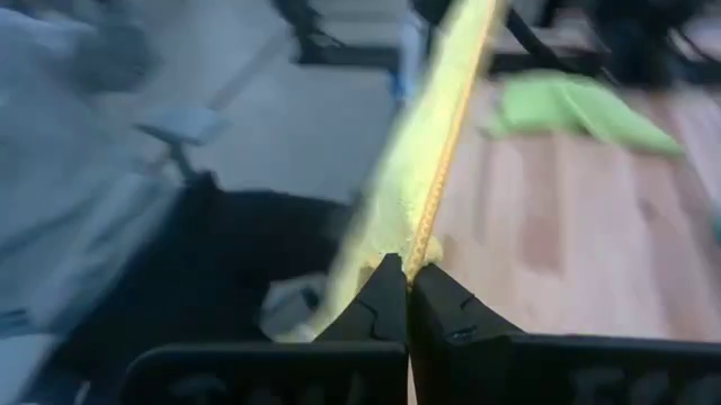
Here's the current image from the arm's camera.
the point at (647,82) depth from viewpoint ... 23.3 inches
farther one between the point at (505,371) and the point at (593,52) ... the point at (593,52)
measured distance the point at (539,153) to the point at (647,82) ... 10.0 inches
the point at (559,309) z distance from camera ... 14.6 inches
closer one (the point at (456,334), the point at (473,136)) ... the point at (456,334)
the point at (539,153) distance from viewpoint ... 20.7 inches
